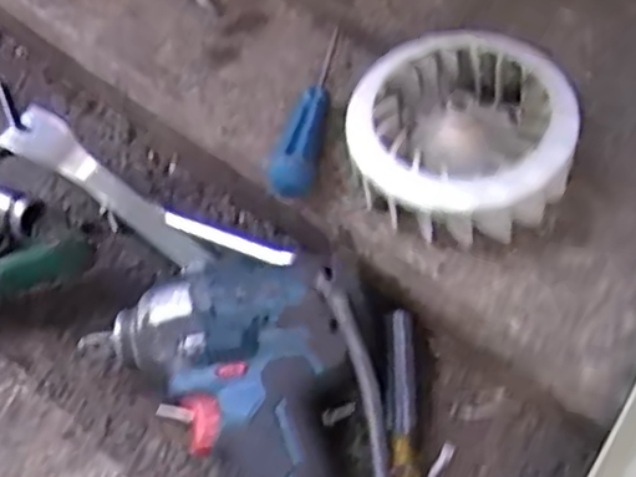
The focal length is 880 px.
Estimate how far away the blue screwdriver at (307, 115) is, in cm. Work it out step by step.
Edge pixels: (339, 35), (267, 179)
True size across the line of sight ≈ 9.9 cm
Size in pixels = √((339 − 267)² + (179 − 35)²) = 161 px
Distance from the camera = focal length × true size / size in pixels = 880 × 9.9 / 161 = 54.1 cm
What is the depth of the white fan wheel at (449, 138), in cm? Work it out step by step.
Edge pixels: (344, 132), (579, 132)
True size across the line of sight ≈ 13.3 cm
Size in pixels = 579 − 344 = 235 px
Distance from the camera = focal length × true size / size in pixels = 880 × 13.3 / 235 = 49.8 cm
